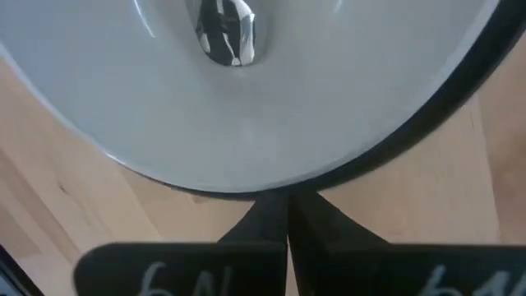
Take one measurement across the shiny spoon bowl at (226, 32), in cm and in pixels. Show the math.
Actual size ≈ 3.2 cm
Edge pixels: (196, 33), (255, 33)
Apparent size = 255 - 196 = 59 px
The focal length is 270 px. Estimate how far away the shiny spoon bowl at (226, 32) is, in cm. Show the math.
Distance = focal length * actual size / apparent size = 270 * 3.2 / 59 = 14.6 cm
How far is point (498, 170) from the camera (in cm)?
15.3
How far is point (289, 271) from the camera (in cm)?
20.9
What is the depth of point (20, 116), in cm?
20.3
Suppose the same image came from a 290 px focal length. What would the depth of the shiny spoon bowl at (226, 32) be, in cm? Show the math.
Distance = focal length * actual size / apparent size = 290 * 3.2 / 59 = 15.7 cm
